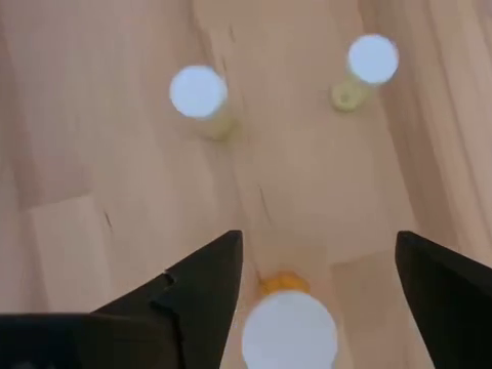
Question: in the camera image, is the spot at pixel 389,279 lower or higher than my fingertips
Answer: lower

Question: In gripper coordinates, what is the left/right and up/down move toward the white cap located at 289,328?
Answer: 1.3 cm left and 5.6 cm down

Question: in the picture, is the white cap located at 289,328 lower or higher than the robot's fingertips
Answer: lower

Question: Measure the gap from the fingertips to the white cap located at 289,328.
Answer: 6.1 cm

